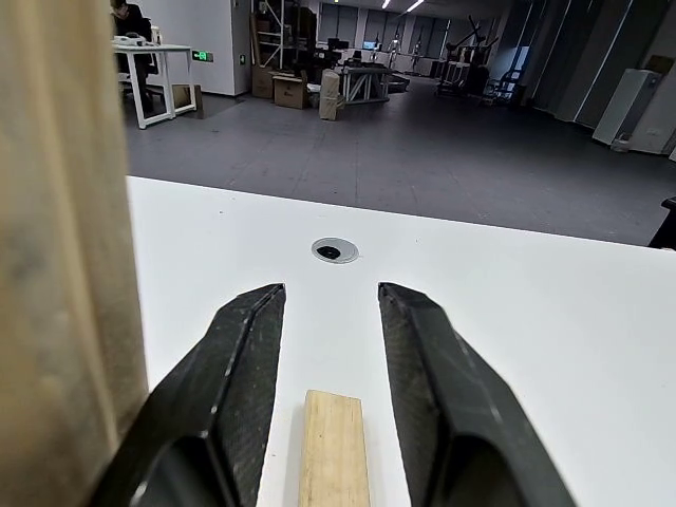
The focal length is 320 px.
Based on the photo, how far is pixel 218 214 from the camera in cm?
43.0

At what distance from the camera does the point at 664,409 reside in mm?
255

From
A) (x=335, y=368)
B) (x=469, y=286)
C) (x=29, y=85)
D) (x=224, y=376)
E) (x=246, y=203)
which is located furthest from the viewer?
(x=246, y=203)

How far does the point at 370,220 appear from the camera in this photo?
1.541 feet

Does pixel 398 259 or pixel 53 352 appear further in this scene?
pixel 398 259

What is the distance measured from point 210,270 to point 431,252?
0.873ft

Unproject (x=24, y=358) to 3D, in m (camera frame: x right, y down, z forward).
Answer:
(-0.041, 0.011, 0.043)

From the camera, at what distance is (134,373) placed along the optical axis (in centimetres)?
6.0

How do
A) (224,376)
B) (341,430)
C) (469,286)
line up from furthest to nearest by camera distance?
(469,286) → (341,430) → (224,376)

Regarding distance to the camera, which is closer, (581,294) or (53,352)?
(53,352)

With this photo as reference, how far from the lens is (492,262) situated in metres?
0.409

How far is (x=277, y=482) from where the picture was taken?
0.182m

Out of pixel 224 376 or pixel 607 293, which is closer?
pixel 224 376

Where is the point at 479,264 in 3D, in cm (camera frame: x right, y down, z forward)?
(18.3, -1.3, 40.3)

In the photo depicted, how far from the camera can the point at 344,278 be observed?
0.347m

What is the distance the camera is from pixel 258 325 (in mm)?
75

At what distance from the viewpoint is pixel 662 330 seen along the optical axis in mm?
338

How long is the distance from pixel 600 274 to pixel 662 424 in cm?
22.7

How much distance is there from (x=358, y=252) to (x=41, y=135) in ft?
1.181

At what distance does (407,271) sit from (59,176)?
351 millimetres

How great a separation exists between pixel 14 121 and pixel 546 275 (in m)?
0.471

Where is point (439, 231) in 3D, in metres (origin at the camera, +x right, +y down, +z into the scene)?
(0.153, -0.062, 0.463)
